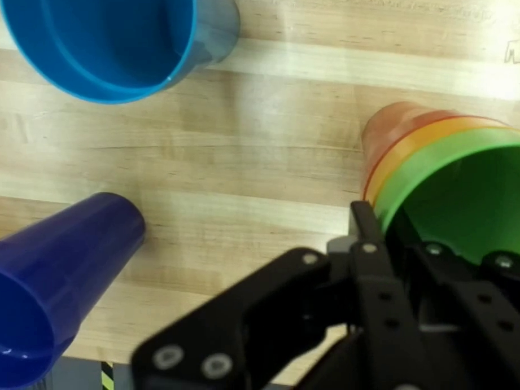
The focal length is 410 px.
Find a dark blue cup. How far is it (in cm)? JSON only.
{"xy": [27, 281], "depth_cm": 23.1}
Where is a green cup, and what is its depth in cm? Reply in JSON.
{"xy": [494, 191], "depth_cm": 23.0}
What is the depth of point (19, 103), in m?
0.351
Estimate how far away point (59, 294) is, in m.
0.245
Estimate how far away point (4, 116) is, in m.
0.356
